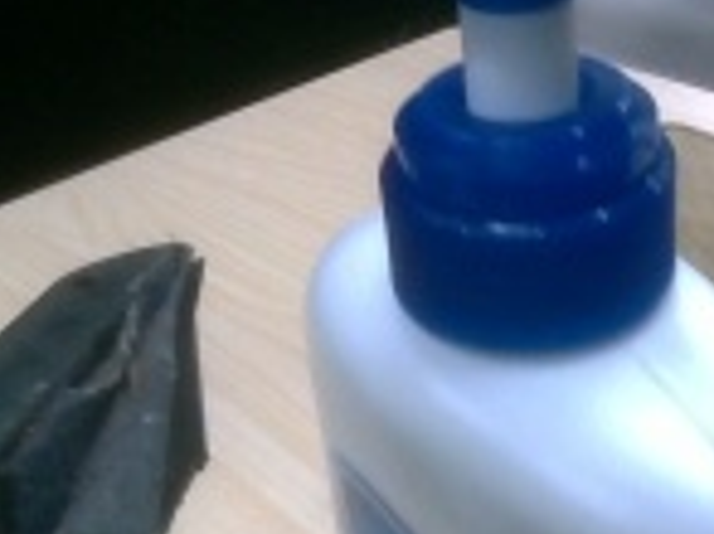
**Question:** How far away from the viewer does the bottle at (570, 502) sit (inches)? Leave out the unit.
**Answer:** 4.6

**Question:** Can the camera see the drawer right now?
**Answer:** no

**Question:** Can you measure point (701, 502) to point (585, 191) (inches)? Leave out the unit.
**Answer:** 1.4

